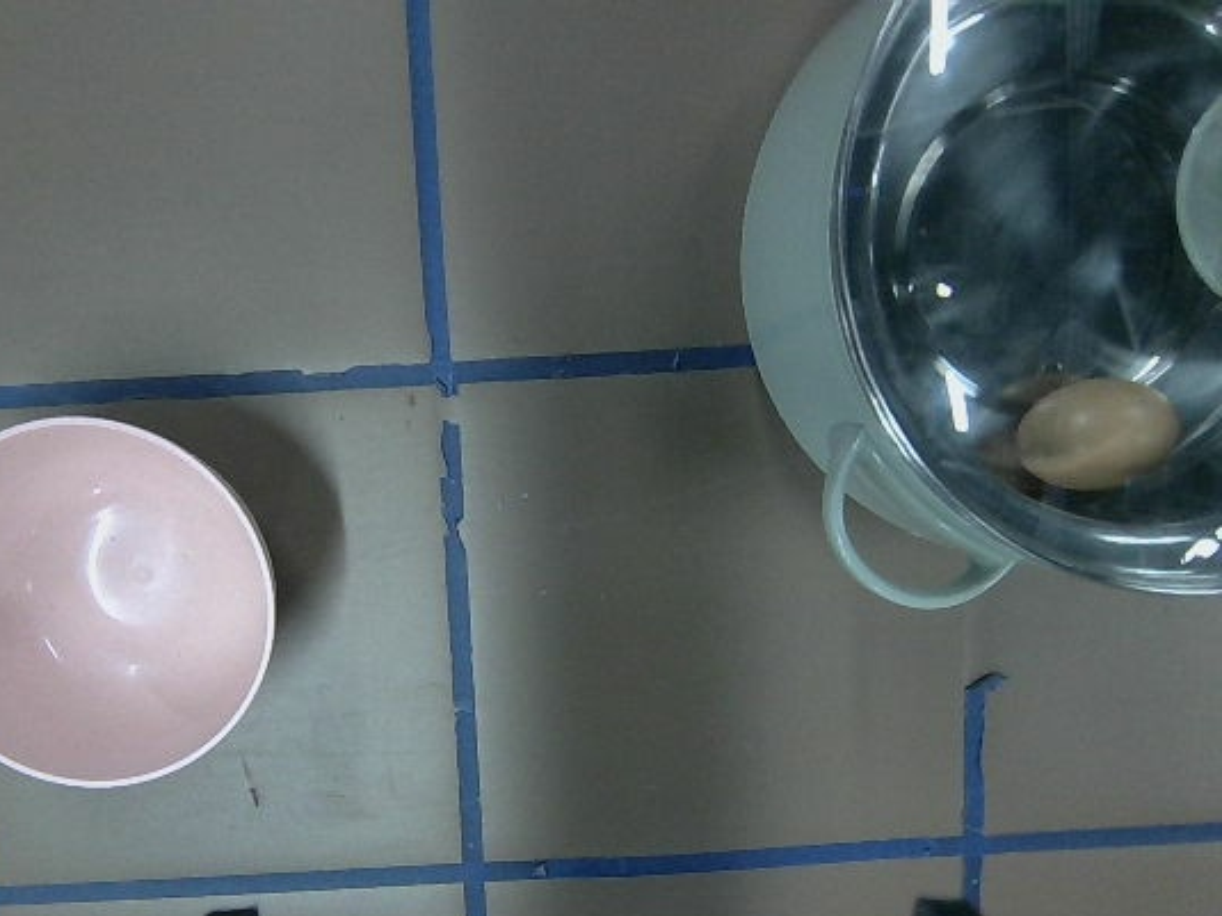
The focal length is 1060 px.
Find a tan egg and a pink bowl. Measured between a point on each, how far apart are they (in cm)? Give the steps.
Tan egg: at (1102, 432), depth ≈ 35.9 cm
Pink bowl: at (87, 576), depth ≈ 47.3 cm
Offset in the image plane ≈ 39.1 cm
Depth offset = 47.3 - 35.9 = 11.4 cm
Straight-line distance = sqrt(offset in the image plane^2 + depth offset^2) = sqrt(39.1^2 + 11.4^2) = 40.7 cm
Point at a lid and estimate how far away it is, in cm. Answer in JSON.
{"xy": [1031, 318], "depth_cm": 42.3}
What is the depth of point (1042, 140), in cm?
41.2
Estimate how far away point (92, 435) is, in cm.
41.6
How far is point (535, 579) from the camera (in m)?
0.485
